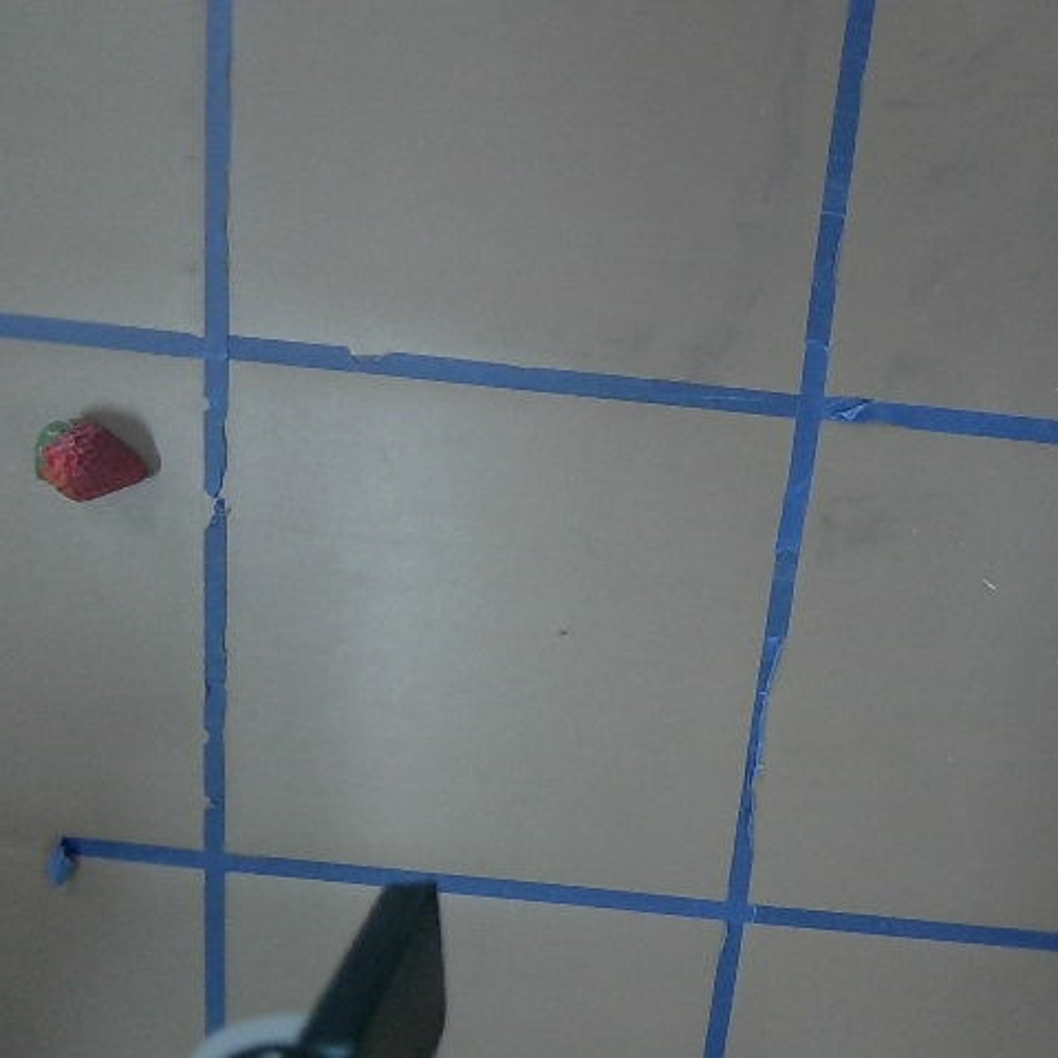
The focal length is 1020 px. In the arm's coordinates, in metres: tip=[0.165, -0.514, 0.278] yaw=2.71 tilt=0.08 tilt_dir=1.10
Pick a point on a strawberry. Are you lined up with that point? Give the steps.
Strawberry: at (84, 461)
Going straight down, the gripper lands at: (705, 551)
Error right in the image: about -0.242 m
Error up in the image: about 0.047 m
Image right, in the arm's axes = (cos(yaw), sin(yaw)) = (cos(2.71), sin(2.71)) = (-0.908, 0.418)
Image up, in the arm's axes = (-sin(yaw), cos(yaw)) = (-0.418, -0.908)
Move = error right * image right + error up * image up = -0.242 * (-0.908, 0.418) + 0.047 * (-0.418, -0.908) = (0.200, -0.144) m
New position = tip + move = (0.165, -0.514) + (0.200, -0.144) = (0.365, -0.658) m
Length of the move = sqrt(0.200^2 + (-0.144)^2) = 0.246 m
Lined up (within 0.02 m)? 0.246 >= 0.02, so no
